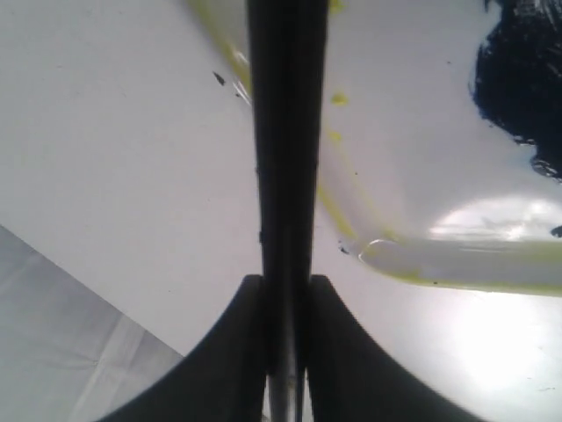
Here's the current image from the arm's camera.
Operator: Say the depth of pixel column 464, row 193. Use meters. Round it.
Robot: about 0.16 m
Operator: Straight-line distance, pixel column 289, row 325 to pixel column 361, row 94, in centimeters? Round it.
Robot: about 7 cm
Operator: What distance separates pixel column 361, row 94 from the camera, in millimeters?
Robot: about 138 mm
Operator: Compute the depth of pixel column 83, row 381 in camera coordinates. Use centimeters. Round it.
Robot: about 57 cm
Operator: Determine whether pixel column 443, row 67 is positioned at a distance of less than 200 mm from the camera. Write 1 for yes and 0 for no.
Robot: 1
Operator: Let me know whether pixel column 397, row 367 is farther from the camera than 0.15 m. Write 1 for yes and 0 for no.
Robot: 0
